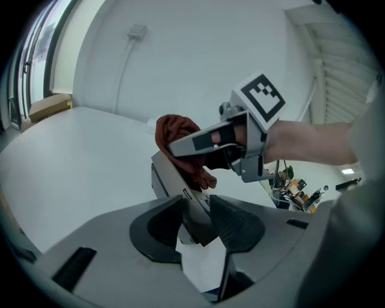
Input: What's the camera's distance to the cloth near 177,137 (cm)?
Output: 14.4 centimetres.
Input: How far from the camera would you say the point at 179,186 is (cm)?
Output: 11.4 centimetres.
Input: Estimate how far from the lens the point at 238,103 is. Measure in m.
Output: 0.105 metres.
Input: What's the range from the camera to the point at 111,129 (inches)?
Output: 11.8 inches.
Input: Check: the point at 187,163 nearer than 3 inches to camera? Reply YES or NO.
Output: NO.
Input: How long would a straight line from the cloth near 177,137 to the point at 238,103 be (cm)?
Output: 10.3 centimetres.
